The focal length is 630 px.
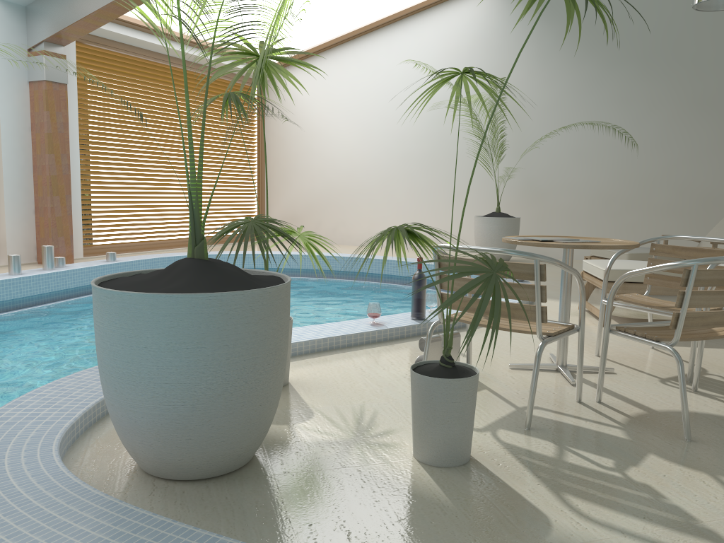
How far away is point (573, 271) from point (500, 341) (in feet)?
4.83

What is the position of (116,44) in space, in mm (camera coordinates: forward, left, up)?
(8842, 3465, 3206)

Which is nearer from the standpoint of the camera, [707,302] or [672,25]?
[707,302]

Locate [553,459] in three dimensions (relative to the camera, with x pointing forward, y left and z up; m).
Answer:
(2.28, -0.70, -0.68)

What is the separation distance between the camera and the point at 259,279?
2.24 m

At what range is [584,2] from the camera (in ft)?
29.9

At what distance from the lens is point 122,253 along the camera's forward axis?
9.21 meters

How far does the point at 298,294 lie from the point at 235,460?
5.37 m

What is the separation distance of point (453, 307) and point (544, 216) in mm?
7277

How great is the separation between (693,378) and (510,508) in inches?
67.5

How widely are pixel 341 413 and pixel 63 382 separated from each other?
1.26m

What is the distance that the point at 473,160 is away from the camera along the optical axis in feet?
33.2

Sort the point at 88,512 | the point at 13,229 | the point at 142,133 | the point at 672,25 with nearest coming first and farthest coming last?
the point at 88,512
the point at 13,229
the point at 672,25
the point at 142,133

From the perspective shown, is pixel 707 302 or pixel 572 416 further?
pixel 572 416

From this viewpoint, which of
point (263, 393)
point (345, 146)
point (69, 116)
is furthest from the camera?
point (345, 146)

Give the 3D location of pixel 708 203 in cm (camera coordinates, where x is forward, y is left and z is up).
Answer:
(864, -478, 94)

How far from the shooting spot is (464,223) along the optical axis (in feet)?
33.8

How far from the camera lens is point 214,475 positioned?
2069 mm

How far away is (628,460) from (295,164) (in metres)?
10.1

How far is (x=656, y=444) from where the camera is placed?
8.01 feet

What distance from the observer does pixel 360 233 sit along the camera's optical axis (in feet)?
36.9

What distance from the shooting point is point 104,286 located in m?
2.10

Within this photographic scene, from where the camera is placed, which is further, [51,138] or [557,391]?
[51,138]
